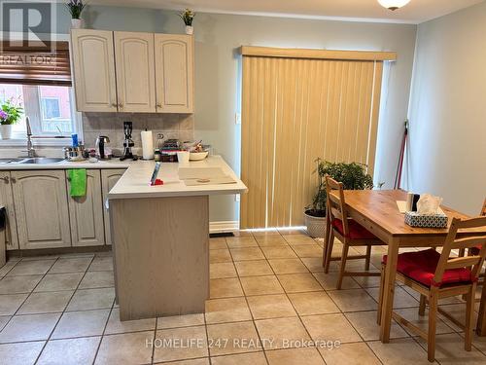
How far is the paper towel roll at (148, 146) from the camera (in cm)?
344.9
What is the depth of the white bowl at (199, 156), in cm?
333.8
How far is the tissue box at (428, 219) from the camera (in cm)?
204.9
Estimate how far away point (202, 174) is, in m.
2.662
